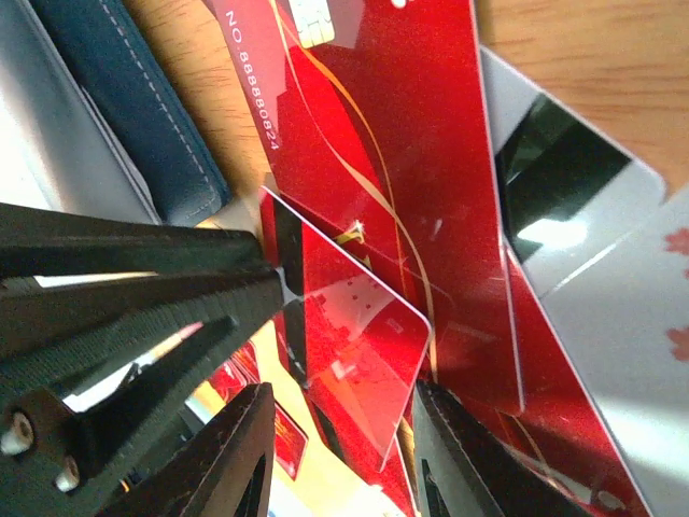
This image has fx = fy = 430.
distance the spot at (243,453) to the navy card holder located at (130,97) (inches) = 4
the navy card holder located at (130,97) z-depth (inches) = 5
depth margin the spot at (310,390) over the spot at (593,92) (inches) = 4
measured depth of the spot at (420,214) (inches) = 3
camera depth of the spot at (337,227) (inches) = 4
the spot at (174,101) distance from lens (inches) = 4
